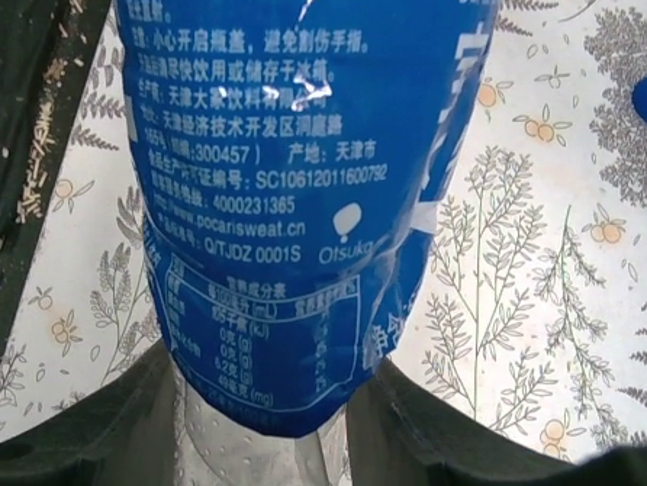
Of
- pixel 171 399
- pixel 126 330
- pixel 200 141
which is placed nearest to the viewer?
pixel 200 141

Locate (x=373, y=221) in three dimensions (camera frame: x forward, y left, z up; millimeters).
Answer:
(74, -6, 3)

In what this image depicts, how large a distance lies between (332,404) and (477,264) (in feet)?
0.693

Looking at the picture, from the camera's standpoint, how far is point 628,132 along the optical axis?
1.056 feet

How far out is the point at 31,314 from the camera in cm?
22.9

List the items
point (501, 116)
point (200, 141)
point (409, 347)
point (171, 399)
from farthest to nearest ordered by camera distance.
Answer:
point (501, 116)
point (409, 347)
point (171, 399)
point (200, 141)

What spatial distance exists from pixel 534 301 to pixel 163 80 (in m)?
0.253

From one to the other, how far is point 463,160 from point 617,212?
0.085m

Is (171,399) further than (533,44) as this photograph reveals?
No

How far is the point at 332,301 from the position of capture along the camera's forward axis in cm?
7.5

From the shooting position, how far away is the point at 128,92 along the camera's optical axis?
2.69 inches

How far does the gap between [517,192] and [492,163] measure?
19 millimetres

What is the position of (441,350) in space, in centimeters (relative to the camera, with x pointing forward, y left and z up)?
(26.4, -5.4, -4.9)

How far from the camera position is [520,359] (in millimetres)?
271

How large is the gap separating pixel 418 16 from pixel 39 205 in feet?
0.786

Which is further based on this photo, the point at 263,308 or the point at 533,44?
the point at 533,44

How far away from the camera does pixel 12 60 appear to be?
26.5 centimetres

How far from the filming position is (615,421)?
272mm

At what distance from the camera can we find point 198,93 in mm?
62

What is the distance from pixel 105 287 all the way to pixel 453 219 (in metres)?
0.166

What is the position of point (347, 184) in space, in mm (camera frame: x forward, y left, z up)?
(69, -3, 7)

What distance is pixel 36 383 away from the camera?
8.74 inches
